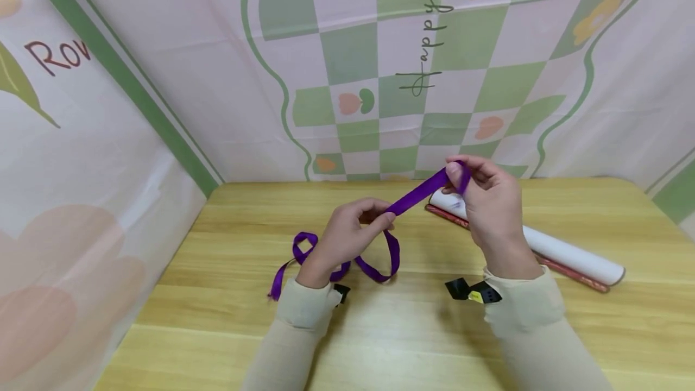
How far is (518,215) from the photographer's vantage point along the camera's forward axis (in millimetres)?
295

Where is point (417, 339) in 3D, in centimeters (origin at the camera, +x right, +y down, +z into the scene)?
(13.0, 25.1, 40.8)

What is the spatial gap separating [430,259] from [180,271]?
0.512m

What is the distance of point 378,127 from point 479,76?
0.189 metres

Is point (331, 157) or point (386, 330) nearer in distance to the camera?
point (386, 330)

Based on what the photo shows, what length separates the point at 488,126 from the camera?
0.495 meters

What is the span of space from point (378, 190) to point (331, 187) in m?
0.124

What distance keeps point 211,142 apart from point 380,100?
0.401 m

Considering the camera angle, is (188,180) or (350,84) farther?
(188,180)

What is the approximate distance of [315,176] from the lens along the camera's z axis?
0.693 metres

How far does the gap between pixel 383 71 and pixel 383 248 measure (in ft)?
1.196

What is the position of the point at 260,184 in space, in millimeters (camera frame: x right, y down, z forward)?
(-207, -34, 724)

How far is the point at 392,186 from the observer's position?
0.654m

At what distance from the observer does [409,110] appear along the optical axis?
482 mm

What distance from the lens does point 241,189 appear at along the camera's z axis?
711mm

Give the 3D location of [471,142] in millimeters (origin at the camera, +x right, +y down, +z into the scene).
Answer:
(280, -120, 532)

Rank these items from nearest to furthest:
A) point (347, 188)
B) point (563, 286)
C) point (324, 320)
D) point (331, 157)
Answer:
point (324, 320) < point (563, 286) < point (331, 157) < point (347, 188)

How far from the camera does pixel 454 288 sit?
0.349 metres

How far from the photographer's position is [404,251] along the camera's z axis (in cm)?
51.5

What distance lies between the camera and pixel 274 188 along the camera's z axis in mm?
705

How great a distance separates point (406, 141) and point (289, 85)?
0.265 m

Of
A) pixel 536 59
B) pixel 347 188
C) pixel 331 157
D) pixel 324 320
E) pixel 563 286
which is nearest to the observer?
pixel 324 320
